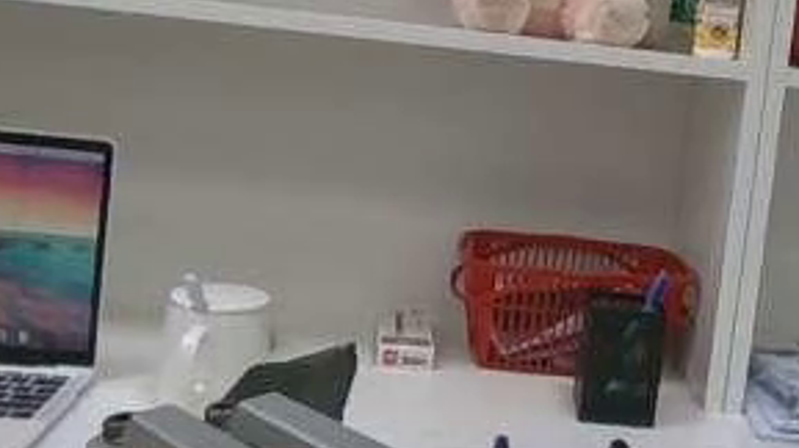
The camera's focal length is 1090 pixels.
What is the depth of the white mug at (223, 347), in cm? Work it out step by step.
Real size ≈ 9.0 cm
Edge pixels: (163, 338), (270, 354)
Size in pixels = √((270 − 163)² + (354 − 338)²) = 108 px
Distance from the camera = focal length × real size / size in pixels = 1090 × 9.0 / 108 = 90.8 cm
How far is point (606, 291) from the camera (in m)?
1.074
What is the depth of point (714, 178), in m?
1.129
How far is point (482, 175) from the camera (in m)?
1.276
